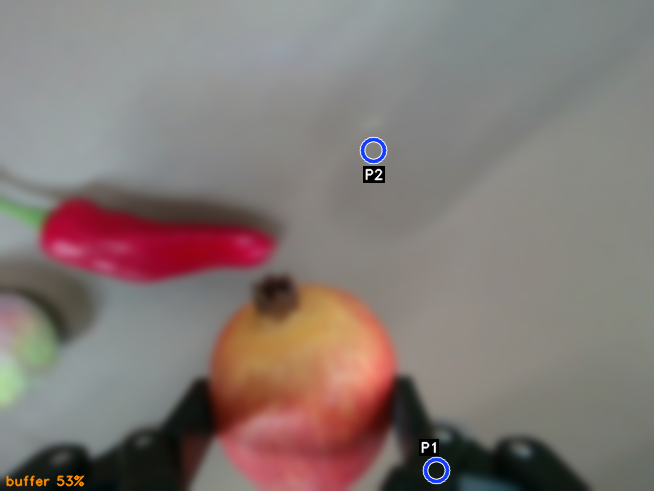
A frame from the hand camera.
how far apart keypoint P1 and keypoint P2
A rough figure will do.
20 cm

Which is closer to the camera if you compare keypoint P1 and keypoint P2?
Keypoint P1

